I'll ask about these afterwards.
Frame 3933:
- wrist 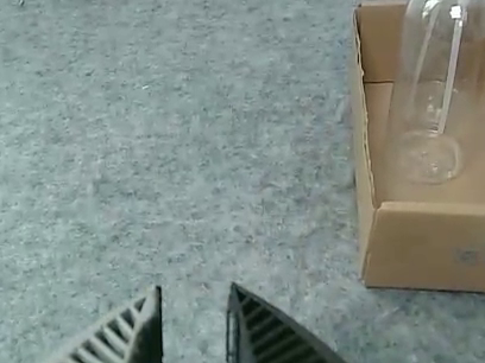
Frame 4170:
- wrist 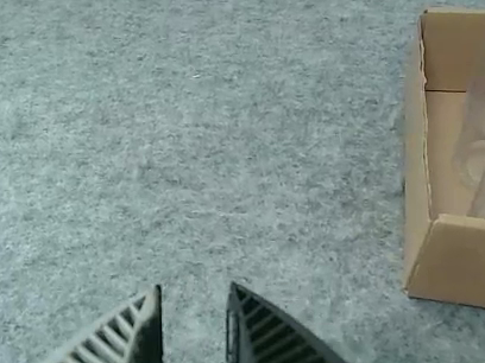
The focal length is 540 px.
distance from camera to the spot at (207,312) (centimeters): 24.0
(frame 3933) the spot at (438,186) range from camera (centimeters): 27.8
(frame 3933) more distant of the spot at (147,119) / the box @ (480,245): spot at (147,119)
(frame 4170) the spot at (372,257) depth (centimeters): 25.6
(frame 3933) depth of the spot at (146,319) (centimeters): 10.7
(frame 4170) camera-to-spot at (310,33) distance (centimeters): 39.5
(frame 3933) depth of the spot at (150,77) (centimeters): 37.1
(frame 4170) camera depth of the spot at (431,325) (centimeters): 23.1
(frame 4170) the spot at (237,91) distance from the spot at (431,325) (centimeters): 19.1
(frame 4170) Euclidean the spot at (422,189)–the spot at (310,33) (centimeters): 20.1
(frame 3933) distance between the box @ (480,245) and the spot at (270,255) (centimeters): 9.3
